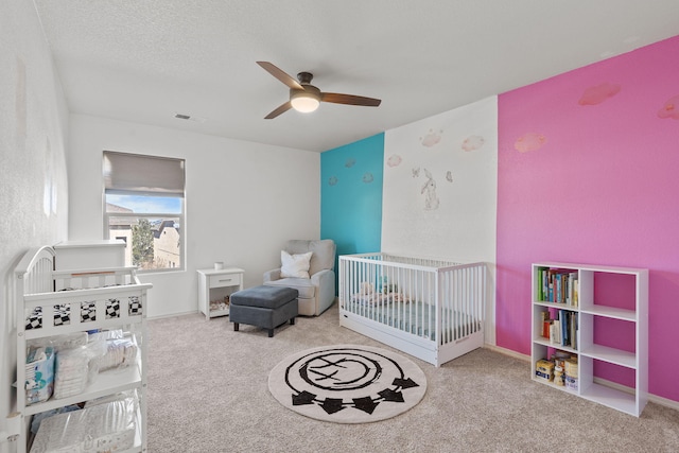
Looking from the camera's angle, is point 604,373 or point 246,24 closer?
point 246,24

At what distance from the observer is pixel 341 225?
5031 mm

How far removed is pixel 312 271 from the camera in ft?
15.5

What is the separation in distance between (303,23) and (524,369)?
299 cm

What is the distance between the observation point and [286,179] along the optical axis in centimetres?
511

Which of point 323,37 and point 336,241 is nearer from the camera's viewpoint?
point 323,37

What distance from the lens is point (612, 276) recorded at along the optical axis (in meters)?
2.38

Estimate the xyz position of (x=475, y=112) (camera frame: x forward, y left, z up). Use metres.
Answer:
(3.22, -1.32, 1.10)

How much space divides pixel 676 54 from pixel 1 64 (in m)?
3.50

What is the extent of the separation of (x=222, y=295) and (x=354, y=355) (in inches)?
90.9

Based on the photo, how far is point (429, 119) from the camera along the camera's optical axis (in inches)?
145

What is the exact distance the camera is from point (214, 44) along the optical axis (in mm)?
2184

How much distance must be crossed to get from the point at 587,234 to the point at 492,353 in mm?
1296

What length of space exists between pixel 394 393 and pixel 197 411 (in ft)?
4.23

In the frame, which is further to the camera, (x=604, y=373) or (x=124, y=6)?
(x=604, y=373)

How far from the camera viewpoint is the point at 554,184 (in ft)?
8.78

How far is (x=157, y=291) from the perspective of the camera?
4055 millimetres

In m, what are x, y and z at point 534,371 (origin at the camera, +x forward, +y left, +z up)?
(2.52, -1.47, -1.10)

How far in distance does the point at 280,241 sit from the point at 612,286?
3924mm

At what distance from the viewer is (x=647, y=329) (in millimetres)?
2221

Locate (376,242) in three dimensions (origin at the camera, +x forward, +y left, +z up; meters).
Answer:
(4.43, -0.49, -0.21)

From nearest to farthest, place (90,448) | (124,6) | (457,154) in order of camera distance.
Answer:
(90,448) → (124,6) → (457,154)

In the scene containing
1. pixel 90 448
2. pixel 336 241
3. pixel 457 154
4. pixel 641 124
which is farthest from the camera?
pixel 336 241
